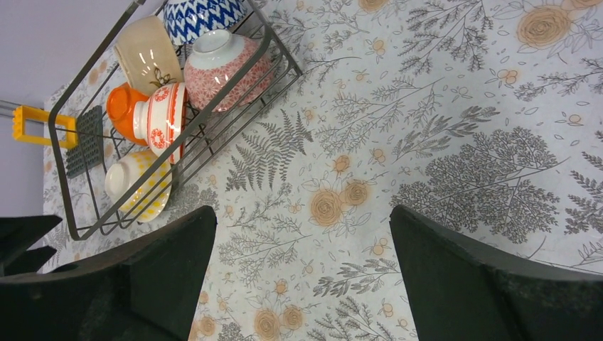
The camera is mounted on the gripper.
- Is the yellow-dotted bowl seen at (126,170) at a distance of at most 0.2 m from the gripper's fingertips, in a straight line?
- no
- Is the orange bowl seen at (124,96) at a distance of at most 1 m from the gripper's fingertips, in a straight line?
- yes
